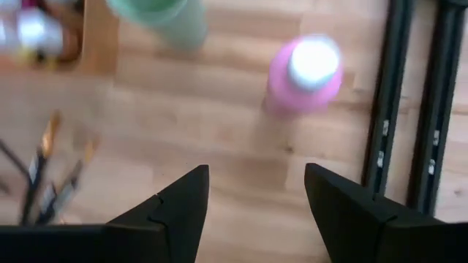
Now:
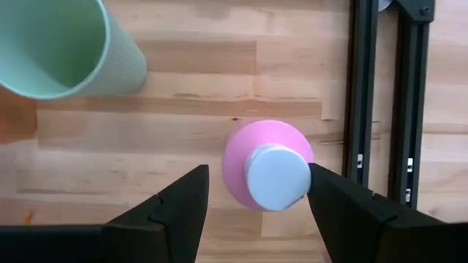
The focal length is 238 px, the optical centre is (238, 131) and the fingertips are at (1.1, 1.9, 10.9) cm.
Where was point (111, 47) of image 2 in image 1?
out of view
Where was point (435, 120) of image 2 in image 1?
[465, 101]
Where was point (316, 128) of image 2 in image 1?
[346, 96]
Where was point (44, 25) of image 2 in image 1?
out of view
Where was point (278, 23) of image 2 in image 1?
[322, 2]
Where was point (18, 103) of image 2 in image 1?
[106, 46]
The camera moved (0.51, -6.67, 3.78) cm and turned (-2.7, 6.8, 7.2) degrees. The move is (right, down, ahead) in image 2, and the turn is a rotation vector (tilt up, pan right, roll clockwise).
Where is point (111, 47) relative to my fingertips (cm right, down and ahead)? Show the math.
Same point in image 1: out of view, so can't triangulate
Depth ≈ 15.0 cm
Right of the camera = (x - centre x) × depth / focal length = (111 - 238) × 15.0 / 238 = -8.0 cm
Down from the camera = (y - centre y) × depth / focal length = (47 - 131) × 15.0 / 238 = -5.3 cm
Offset = (right, down, depth) - fingertips = (-8.0, -5.3, 15.0) - (1.1, 1.9, 10.9) = (-9.1, -7.2, 4.1) cm
Between the fingers? no
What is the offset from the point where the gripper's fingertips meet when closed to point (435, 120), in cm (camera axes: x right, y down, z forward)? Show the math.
Same point in image 1: (465, 101)
Lens distortion: small
Without the rotation = (465, 101) rotated by (2.7, -6.8, -7.2) degrees = (413, 69)
Disparity in y = 69 - 120 = -51 px
Pixels from centre = 69 - 131 = -62 px
Depth = (focal length × move down - pixels from centre × move ahead) / disparity = (238 × (-6.67) - (-62) × 3.78) / (-51) = (-1587.46 - (-234.36)) / (-51) = -1353.1 / (-51) = 26.5 cm
Right of the camera ≈ 22.2 cm
Down from the camera ≈ -1.3 cm
Offset = (right, down, depth) - fingertips = (22.2, -1.3, 26.5) - (1.1, 1.9, 10.9) = (21.1, -3.2, 15.6) cm
Between the fingers? no
